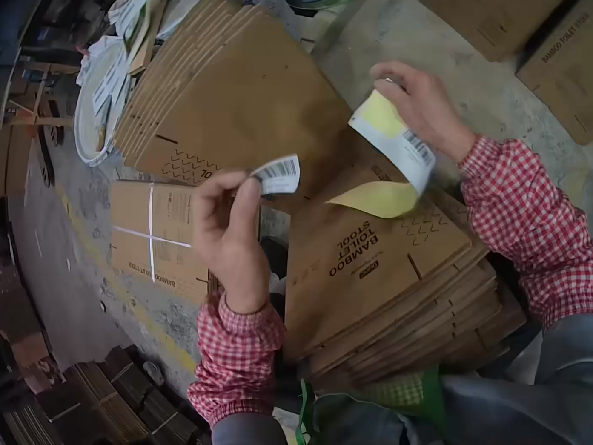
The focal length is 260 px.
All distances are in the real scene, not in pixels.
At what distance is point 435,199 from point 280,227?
538 mm

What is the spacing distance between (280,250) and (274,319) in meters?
0.525

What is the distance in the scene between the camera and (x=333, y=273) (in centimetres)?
42.5

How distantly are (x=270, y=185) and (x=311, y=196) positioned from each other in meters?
0.554

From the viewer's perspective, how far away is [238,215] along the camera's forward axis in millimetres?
222

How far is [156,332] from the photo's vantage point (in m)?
1.154

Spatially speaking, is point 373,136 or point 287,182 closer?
point 287,182

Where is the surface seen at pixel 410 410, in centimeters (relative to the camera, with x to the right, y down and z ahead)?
(11.1, 18.8, 19.3)

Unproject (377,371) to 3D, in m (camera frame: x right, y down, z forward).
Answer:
(0.112, 0.210, 0.313)

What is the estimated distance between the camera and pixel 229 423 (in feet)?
0.778

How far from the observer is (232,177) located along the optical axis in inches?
8.45

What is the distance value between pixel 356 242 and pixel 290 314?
0.170m

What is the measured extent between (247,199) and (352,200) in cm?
26.7

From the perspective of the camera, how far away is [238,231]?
0.721 ft

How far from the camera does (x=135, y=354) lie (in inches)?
47.83

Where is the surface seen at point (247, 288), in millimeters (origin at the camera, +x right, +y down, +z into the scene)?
(-46, 61, 237)

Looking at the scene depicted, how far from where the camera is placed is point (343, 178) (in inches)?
29.70

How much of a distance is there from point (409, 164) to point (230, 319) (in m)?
0.255

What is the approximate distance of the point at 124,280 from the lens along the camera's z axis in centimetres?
119.1
